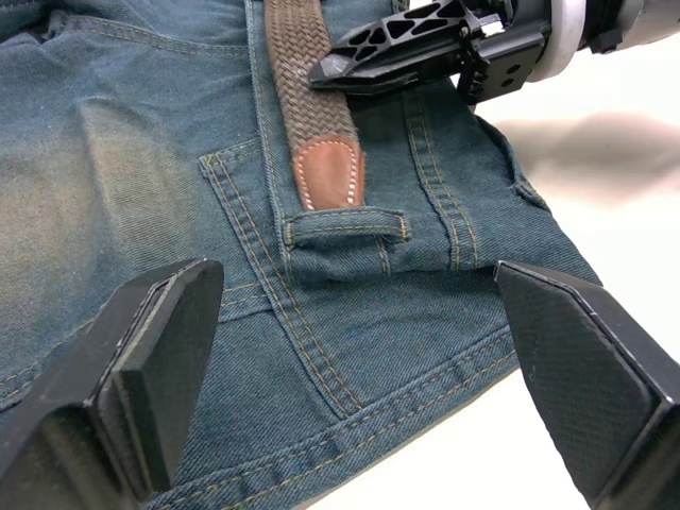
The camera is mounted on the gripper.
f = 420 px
> please estimate depth for the belt at (310, 102)
Report lengths in mm. Leave out the unit.
208
> How far away does pixel (568, 342) sit from the point where this was shot, in mm? Leave out the unit.
70
> Now determine: pixel (281, 65) or pixel (253, 286), which is farther from the camera?
pixel (281, 65)
